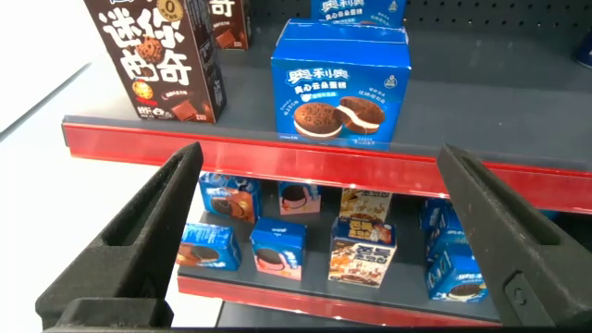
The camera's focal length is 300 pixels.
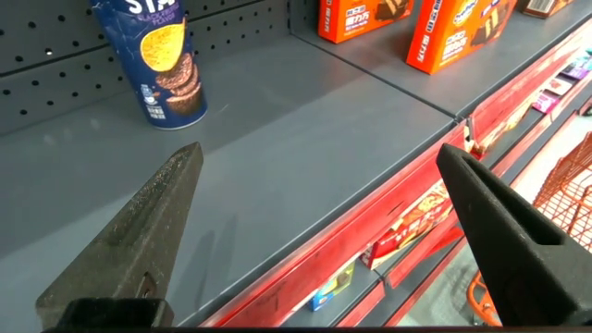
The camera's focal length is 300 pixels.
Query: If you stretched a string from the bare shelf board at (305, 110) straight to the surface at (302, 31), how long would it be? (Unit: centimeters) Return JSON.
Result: {"value_cm": 20.2}
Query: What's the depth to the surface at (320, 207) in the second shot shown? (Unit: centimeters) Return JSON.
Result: {"value_cm": 24.8}
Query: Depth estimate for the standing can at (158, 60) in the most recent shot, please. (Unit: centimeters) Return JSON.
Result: {"value_cm": 27.0}
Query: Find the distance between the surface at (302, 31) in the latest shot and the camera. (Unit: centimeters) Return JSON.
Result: {"value_cm": 47.5}
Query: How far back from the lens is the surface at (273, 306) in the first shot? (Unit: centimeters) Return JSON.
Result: {"value_cm": 63.5}
